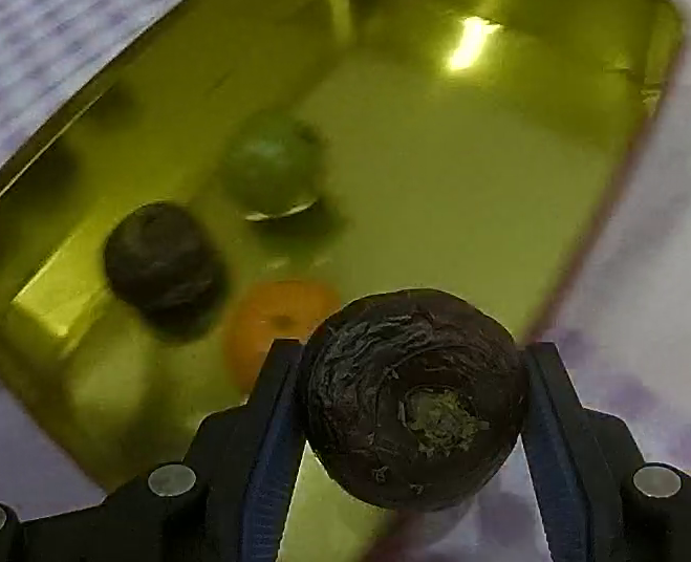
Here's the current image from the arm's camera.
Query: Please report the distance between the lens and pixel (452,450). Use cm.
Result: That's 10.3cm.
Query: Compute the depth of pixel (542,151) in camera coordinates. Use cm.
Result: The camera is 22.9cm from pixel (542,151).
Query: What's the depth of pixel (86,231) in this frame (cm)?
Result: Approximately 24.4cm.
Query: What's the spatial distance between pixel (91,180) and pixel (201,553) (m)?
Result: Looks like 0.199m.
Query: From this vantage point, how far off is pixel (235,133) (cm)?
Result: Somewhere near 21.8cm.
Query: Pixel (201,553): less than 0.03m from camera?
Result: nope
